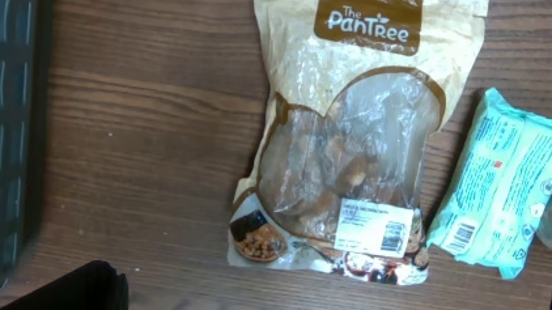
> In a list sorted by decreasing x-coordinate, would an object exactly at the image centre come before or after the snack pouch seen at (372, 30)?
After
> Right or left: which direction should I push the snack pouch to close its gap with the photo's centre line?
Left
